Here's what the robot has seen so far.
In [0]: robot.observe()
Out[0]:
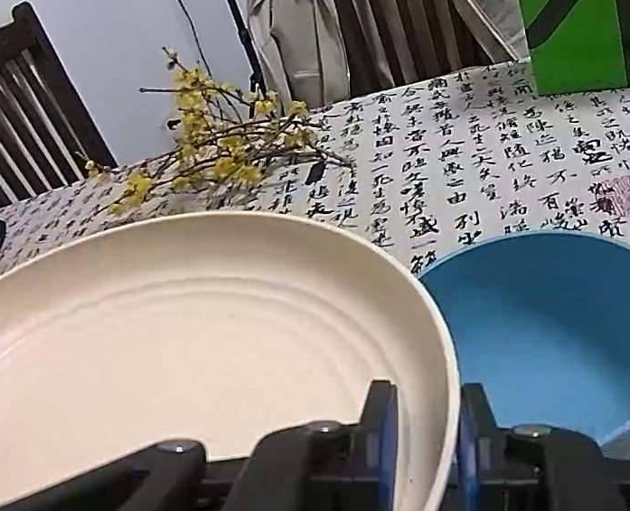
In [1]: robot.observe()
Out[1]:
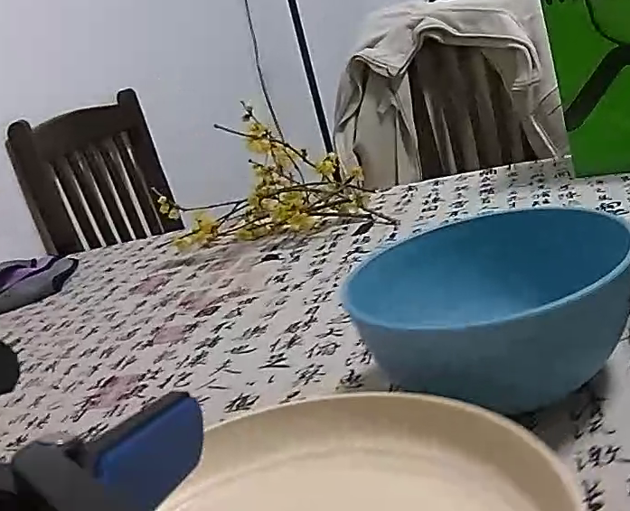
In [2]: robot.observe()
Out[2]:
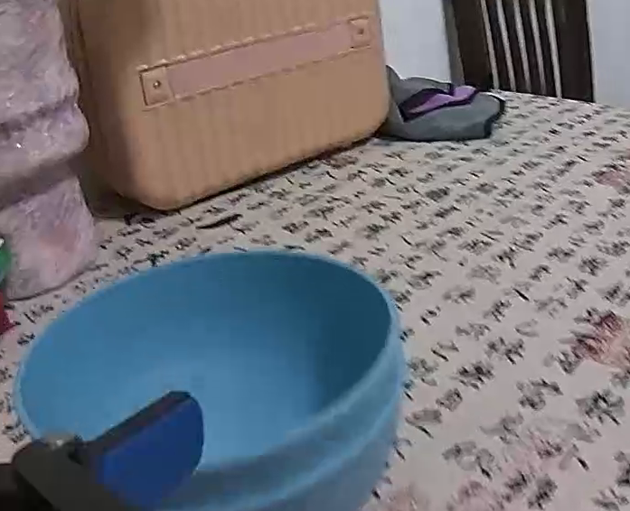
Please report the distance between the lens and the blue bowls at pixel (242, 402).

32 cm

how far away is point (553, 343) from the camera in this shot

37 cm

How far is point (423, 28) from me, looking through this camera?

101 cm

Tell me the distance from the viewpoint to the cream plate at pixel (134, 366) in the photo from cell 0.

21 cm

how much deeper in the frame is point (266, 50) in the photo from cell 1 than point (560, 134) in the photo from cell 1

70 cm

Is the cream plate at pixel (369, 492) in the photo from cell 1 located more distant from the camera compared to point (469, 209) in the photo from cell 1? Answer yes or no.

no

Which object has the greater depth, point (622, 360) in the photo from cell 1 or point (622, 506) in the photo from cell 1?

point (622, 360) in the photo from cell 1

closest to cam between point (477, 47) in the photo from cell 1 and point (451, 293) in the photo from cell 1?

point (451, 293) in the photo from cell 1

